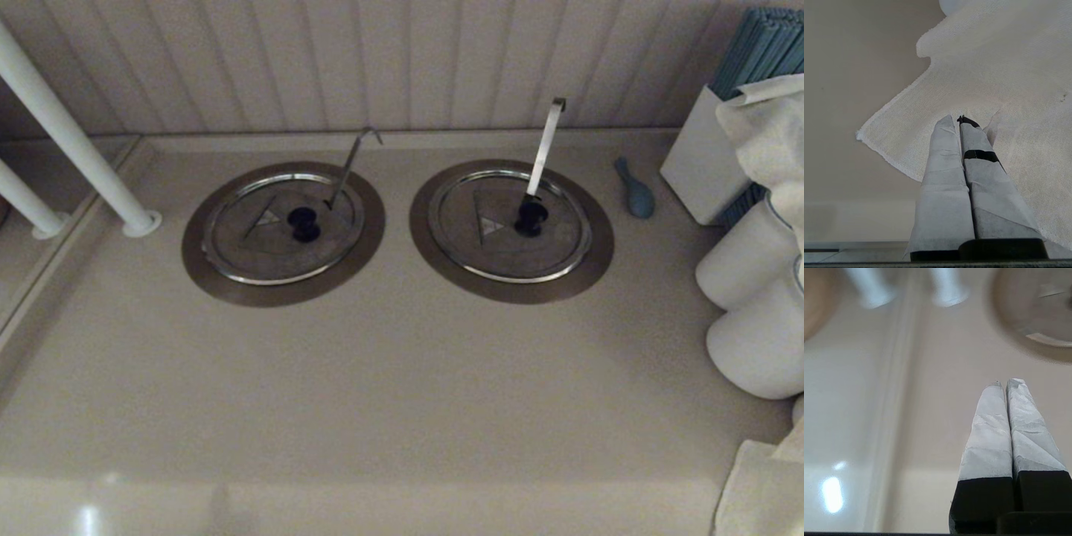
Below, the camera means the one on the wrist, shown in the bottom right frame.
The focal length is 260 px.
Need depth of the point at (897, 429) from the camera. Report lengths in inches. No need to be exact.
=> About 17 in.
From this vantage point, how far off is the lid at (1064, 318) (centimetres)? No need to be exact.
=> About 45 cm.
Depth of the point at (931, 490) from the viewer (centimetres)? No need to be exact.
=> About 39 cm.
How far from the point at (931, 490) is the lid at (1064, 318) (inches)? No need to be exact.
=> About 15 in.
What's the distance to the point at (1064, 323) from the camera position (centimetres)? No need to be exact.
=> About 45 cm.
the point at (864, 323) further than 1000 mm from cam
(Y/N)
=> N.
